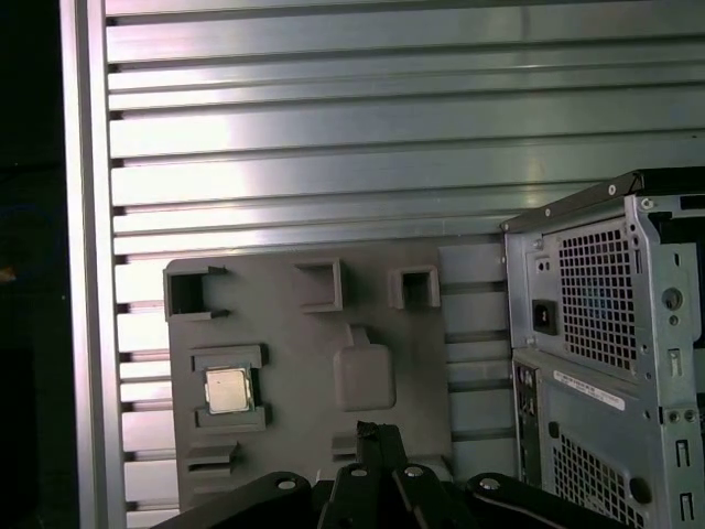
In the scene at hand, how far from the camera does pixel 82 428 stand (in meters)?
0.35

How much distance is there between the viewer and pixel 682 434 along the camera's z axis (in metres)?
0.18

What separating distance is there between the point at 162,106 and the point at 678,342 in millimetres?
383

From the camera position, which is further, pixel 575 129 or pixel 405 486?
pixel 575 129

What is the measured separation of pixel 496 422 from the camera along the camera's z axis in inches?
13.89

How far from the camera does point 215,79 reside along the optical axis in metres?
0.36

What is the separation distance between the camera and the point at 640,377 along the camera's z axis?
19.2cm

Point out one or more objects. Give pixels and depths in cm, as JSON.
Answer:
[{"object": "plate", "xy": [286, 341], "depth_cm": 34.7}, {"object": "cpu", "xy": [228, 390], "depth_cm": 33.1}]

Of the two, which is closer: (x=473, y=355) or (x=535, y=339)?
(x=535, y=339)

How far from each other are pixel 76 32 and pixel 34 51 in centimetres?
115.4

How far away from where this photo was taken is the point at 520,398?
1.098ft

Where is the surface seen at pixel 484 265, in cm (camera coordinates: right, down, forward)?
(10.8, -0.4, 35.7)

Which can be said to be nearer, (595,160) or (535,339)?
(535,339)

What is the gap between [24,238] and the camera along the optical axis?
1.20m

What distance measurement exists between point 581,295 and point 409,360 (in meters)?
0.14

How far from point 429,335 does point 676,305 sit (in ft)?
0.61

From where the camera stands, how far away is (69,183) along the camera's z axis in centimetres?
35.6

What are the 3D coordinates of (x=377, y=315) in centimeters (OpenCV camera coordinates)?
(1.9, 3.7, 34.9)
